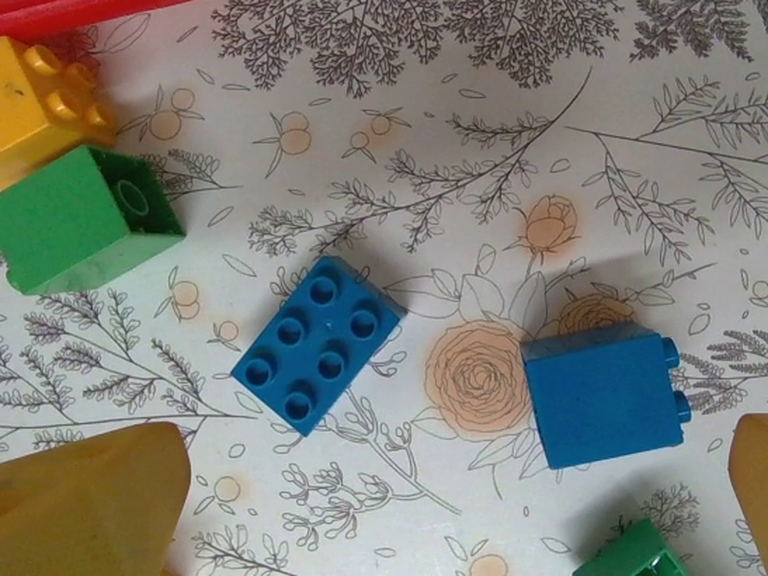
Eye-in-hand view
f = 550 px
From the camera's view, a person staring at the blue plastic cube brick at x=334, y=319 hears 'look at the green lego at x=89, y=217'. Which way do they turn, left or right? Left
Panning which way, left or right, would be a mistake if you want the yellow lego at x=51, y=111 centred in the shot? Right
Which horizontal direction in the image must a gripper holding the green lego at x=89, y=217 go to deliver it to the blue plastic cube brick at x=334, y=319, left or right? Right
Suppose a hand presses on the camera-view right side of the yellow lego at x=51, y=111 and shoves it sideways; will the yellow lego at x=51, y=111 go away from the gripper or toward the gripper? Away from the gripper
